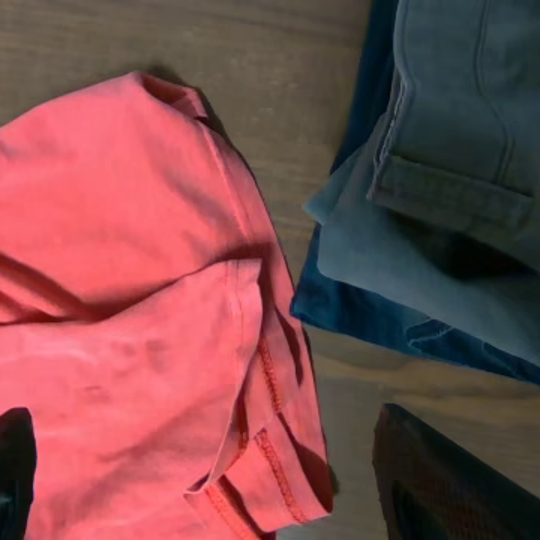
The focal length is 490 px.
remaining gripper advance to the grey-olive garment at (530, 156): 3.5 inches.
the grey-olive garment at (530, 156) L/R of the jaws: Right.
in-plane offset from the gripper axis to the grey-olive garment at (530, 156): Right 4.3 inches / up 1.5 inches.
